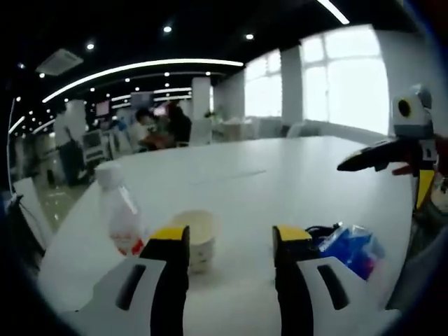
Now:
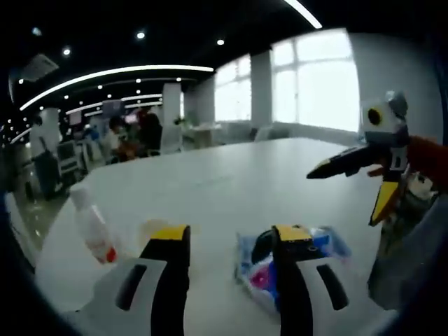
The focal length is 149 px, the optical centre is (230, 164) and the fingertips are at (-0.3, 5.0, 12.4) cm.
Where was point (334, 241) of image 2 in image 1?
[373, 241]
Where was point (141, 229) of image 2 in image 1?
[172, 220]
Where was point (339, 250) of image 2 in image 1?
[375, 250]
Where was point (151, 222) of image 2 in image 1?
[185, 213]
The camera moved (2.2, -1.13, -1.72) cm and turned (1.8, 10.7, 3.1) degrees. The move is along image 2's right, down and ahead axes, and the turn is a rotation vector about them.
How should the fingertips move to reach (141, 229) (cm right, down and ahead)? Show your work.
In image 1: (172, 220)
Lens distortion: too large to triangulate
Estimated depth ≈ 18.9 cm
Right of the camera ≈ -14.2 cm
Down from the camera ≈ 10.4 cm
Offset = (right, down, depth) - fingertips = (-14.2, 10.4, 18.9) - (-0.3, 5.0, 12.4) = (-13.9, 5.4, 6.5) cm
Between the fingers? no
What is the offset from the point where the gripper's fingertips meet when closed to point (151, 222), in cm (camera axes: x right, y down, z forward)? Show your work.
In image 1: (185, 213)
Lens distortion: too large to triangulate
Estimated depth ≈ 20.7 cm
Right of the camera ≈ -12.9 cm
Down from the camera ≈ 9.5 cm
Offset = (right, down, depth) - fingertips = (-12.9, 9.5, 20.7) - (-0.3, 5.0, 12.4) = (-12.6, 4.5, 8.3) cm
Between the fingers? no
